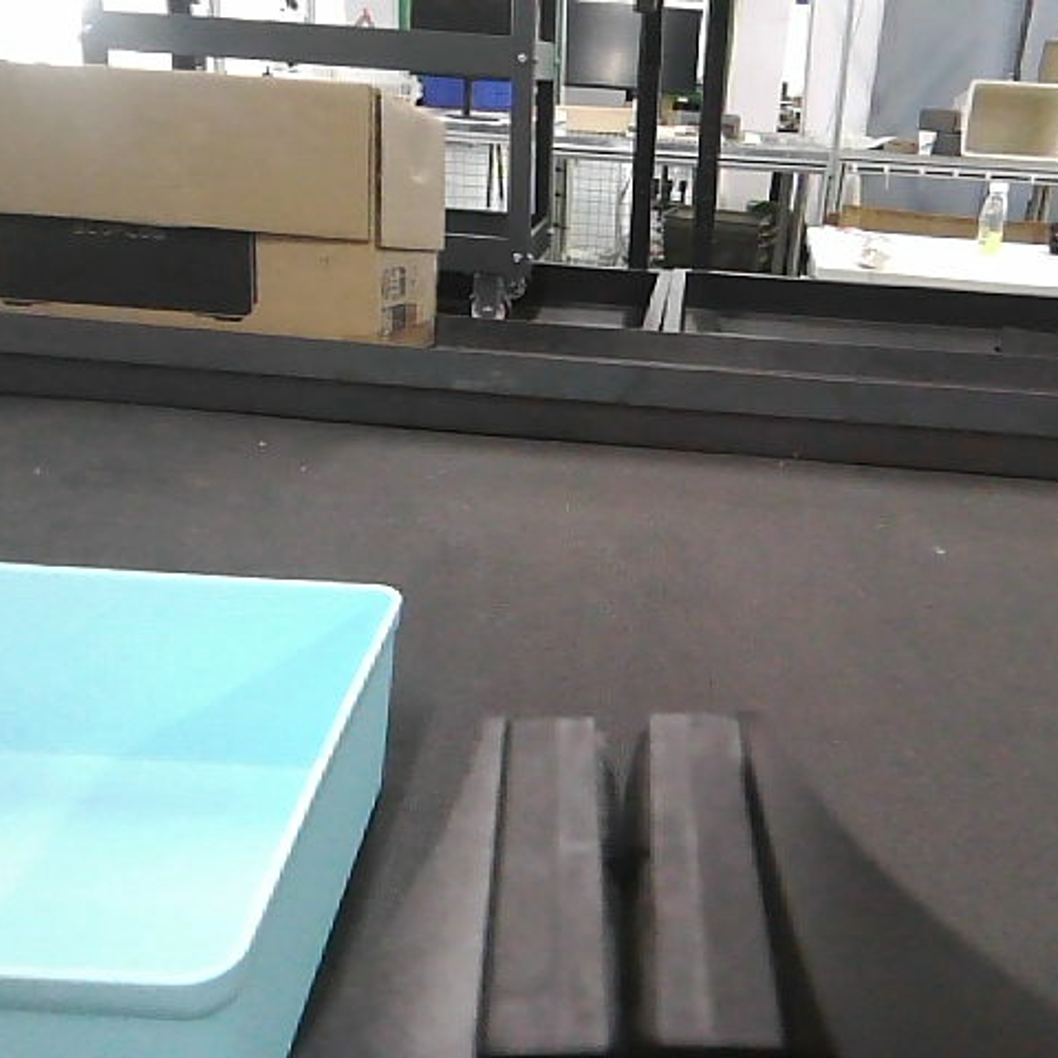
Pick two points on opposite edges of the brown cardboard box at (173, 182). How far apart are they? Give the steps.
Real size ≈ 21.9 cm
Edge pixels: (163, 323), (181, 73)
Size in the image = sqrt((181 - 163)^2 + (323 - 73)^2) = 251 px
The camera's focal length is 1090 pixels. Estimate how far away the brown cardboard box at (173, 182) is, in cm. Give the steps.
Distance from the camera = focal length * real size / size in the image = 1090 * 21.9 / 251 = 95.1 cm
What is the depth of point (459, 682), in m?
0.619
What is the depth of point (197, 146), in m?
0.951
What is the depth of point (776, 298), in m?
1.881
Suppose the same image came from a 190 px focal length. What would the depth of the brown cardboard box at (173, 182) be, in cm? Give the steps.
Distance from the camera = focal length * real size / size in the image = 190 * 21.9 / 251 = 16.6 cm
